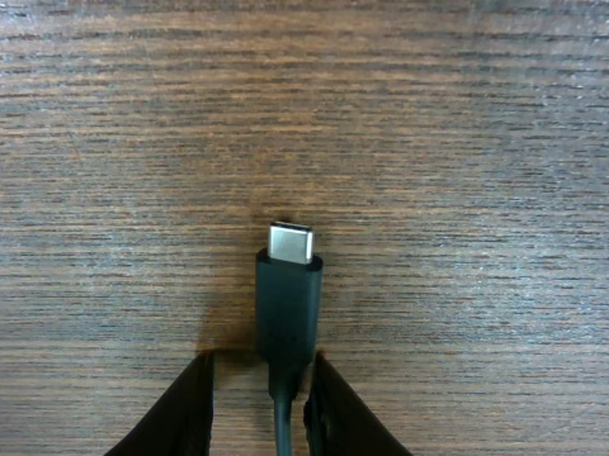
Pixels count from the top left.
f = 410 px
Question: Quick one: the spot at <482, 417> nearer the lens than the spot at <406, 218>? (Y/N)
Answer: N.

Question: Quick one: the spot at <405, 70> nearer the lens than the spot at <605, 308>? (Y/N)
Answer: Y.

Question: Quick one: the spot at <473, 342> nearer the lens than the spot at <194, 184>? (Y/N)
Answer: N.

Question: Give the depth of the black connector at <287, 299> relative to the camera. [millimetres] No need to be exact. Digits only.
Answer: 77

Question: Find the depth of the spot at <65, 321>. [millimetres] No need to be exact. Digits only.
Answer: 81

